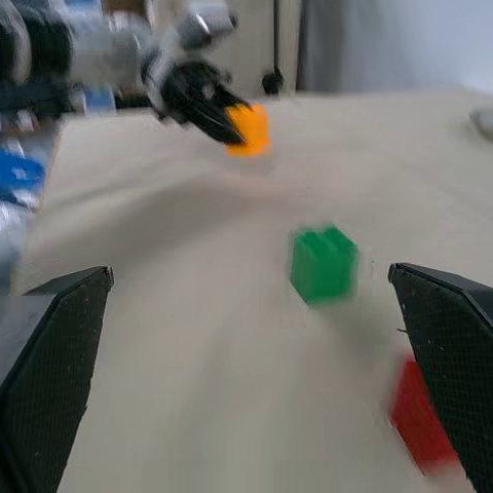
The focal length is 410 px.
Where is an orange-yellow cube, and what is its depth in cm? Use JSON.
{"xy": [248, 127], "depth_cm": 39.9}
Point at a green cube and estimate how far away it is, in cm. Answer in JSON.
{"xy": [325, 263], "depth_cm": 24.9}
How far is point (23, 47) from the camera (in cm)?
32.0
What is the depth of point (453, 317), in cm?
7.6
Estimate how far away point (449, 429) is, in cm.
7.7
